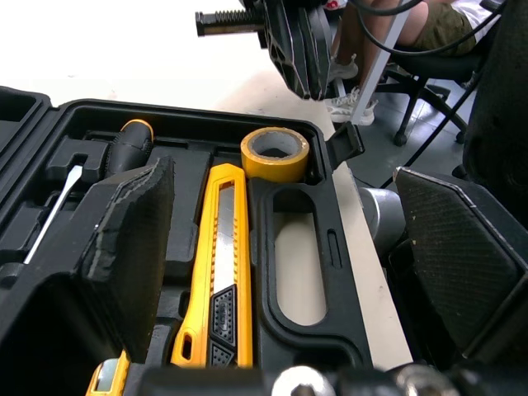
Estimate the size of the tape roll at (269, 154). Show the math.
Actual span ≈ 4.3 cm
Edge pixels: (242, 154), (307, 154)
Span in pixels = 307 − 242 = 65 px
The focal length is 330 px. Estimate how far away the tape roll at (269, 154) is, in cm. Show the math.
Depth = focal length × actual span / span in pixels = 330 × 4.3 / 65 = 21.8 cm
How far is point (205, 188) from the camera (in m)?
0.211
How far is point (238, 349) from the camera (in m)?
0.139
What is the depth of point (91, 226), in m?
0.059
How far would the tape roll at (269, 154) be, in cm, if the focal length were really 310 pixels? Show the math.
Depth = focal length × actual span / span in pixels = 310 × 4.3 / 65 = 20.5 cm
